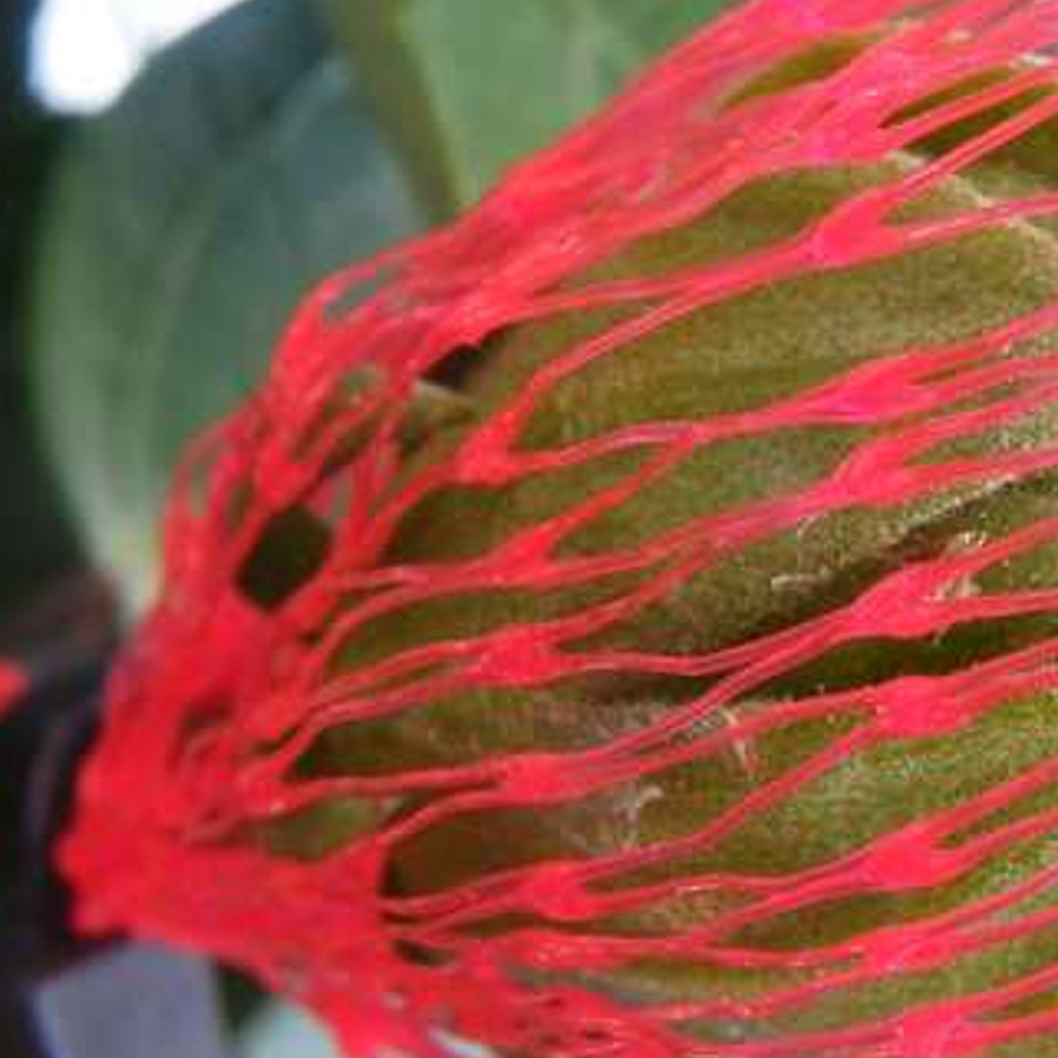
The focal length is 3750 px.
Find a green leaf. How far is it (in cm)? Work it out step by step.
Pixel: (196, 258)
Edges: (84, 535), (308, 1)
Apparent size = √((308 − 84)² + (535 − 1)²) = 579 px
True size ≈ 1.8 cm
Depth = focal length × true size / apparent size = 3750 × 1.8 / 579 = 11.7 cm
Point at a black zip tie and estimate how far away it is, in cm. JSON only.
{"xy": [44, 987], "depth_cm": 8.5}
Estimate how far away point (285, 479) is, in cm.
8.0
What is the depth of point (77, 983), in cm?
8.5
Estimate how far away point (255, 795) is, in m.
0.079
